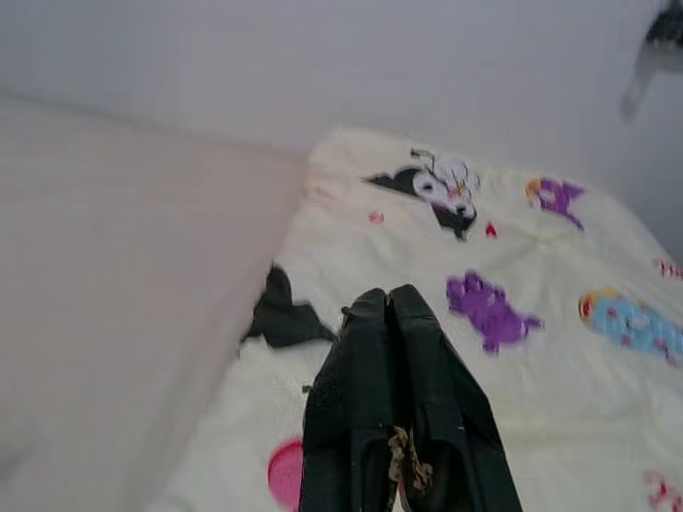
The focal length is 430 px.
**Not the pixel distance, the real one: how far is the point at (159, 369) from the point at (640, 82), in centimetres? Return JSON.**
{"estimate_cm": 87.6}

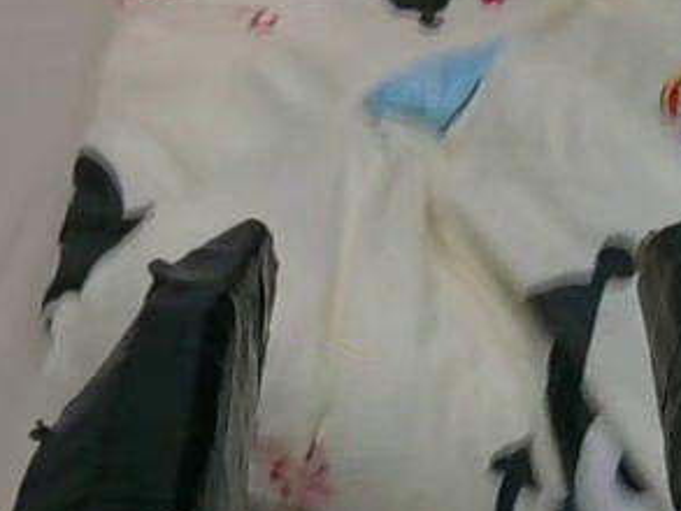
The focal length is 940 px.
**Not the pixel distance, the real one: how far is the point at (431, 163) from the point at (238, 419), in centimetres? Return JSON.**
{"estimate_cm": 35.4}

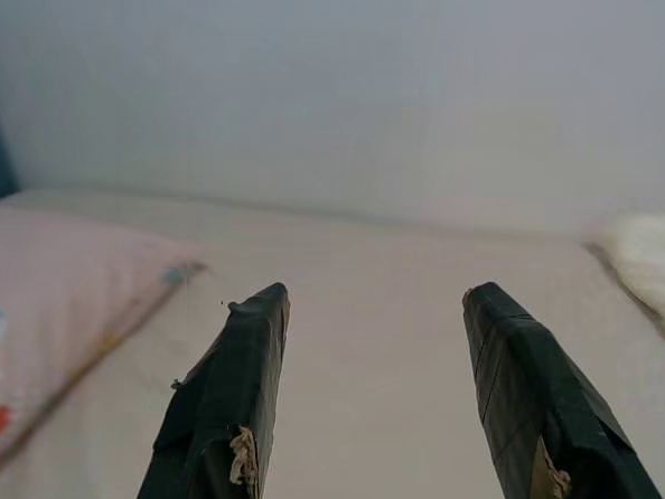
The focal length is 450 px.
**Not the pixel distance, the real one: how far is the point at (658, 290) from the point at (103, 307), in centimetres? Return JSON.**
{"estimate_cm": 76.8}

